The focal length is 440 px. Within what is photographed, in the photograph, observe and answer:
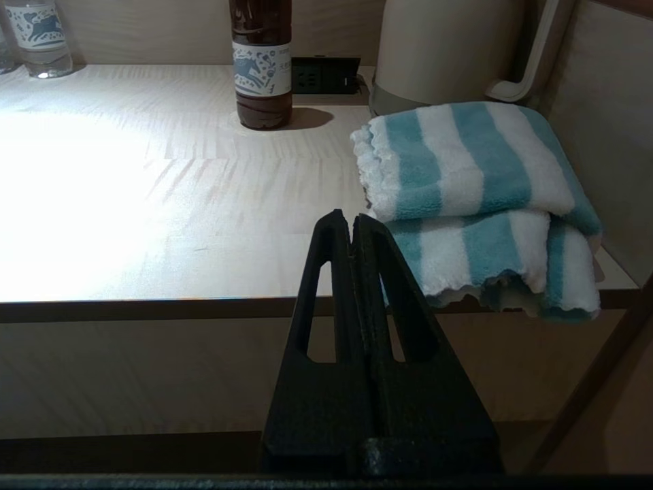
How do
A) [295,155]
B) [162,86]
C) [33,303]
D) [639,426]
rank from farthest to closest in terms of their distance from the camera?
[162,86], [295,155], [639,426], [33,303]

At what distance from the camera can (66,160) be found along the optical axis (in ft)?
1.429

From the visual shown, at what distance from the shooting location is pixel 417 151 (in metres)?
0.349

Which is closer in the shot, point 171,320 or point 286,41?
point 171,320

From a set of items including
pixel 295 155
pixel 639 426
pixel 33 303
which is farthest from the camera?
pixel 295 155

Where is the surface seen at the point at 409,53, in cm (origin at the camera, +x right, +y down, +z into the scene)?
(8.3, -19.2, 44.0)

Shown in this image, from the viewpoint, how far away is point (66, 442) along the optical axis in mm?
381

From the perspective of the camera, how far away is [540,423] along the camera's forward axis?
0.422m

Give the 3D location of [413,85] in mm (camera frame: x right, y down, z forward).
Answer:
(88, -162, 449)

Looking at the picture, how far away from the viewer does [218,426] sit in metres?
0.383

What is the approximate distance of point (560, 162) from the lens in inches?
13.26

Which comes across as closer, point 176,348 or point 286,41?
point 176,348

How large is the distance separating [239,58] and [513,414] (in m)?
0.447

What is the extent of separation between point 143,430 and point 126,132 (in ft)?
1.046

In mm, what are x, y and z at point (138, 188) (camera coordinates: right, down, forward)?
(-173, -51, 398)

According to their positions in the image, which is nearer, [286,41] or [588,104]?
[588,104]

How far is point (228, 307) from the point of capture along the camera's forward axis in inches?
11.55

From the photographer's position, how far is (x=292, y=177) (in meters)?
0.422

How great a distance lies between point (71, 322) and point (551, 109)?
43.7 centimetres

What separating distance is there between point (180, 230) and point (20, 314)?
0.123 meters

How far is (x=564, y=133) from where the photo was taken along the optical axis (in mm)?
397

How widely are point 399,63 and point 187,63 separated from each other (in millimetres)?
395
